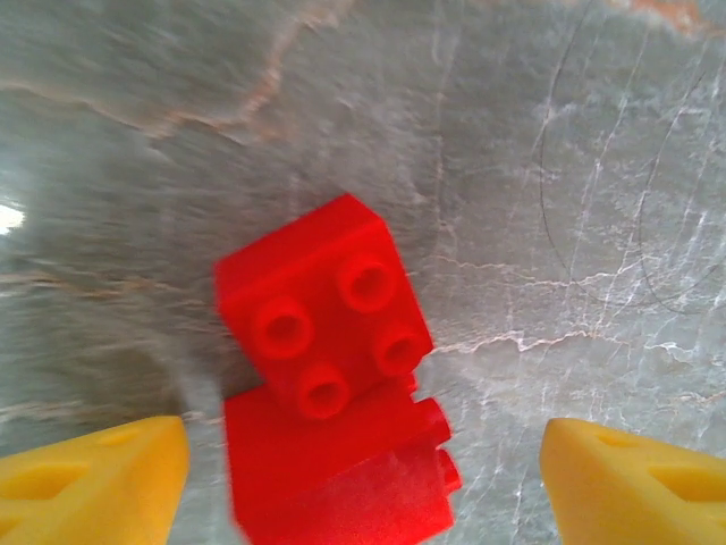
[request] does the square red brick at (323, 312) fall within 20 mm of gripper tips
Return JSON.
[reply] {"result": false}
